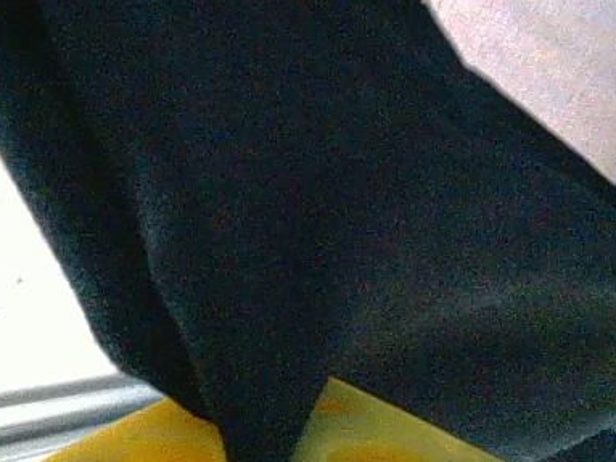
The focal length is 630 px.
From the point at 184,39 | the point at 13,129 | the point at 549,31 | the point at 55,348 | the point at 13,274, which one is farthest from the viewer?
the point at 549,31

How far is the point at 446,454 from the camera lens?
7.1 centimetres

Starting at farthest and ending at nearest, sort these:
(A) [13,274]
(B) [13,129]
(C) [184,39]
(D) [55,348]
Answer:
(D) [55,348], (A) [13,274], (C) [184,39], (B) [13,129]

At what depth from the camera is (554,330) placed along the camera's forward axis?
0.215 meters

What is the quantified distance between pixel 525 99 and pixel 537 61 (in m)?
0.029

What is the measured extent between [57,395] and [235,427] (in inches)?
7.99

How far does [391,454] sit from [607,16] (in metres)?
0.570

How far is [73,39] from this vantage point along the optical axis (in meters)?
0.155

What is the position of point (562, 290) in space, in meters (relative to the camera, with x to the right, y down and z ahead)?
(0.083, 0.019, 0.214)

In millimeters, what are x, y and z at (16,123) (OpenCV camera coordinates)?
(-72, -27, 149)

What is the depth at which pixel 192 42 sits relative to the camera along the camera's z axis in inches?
7.00

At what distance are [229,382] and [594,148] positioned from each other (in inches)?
24.24

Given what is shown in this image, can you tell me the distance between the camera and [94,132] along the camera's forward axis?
147 millimetres

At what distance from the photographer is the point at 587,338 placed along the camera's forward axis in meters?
0.222

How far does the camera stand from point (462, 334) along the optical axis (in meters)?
0.194

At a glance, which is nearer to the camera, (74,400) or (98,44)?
(98,44)

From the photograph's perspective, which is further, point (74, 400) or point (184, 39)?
point (74, 400)

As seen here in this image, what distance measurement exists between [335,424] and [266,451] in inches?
0.44

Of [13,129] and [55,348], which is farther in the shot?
[55,348]

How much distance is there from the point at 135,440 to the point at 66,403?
20.5 centimetres

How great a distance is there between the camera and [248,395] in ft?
0.272

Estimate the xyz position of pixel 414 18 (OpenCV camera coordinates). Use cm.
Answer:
(5.6, -11.3, 33.0)

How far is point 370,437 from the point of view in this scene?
0.243ft
